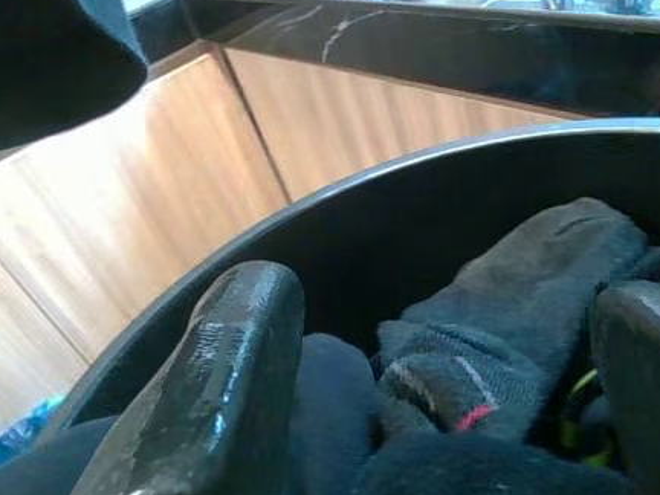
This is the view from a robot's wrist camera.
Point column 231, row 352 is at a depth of seventy-three millimetres.
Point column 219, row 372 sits seventy millimetres from the camera.
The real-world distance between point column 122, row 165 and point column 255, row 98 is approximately two hundred sixty-five millimetres.
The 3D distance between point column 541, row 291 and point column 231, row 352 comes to one hundred eighty-one millimetres.
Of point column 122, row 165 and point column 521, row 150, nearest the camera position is point column 521, row 150.
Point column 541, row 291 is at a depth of two hundred twenty-nine millimetres.
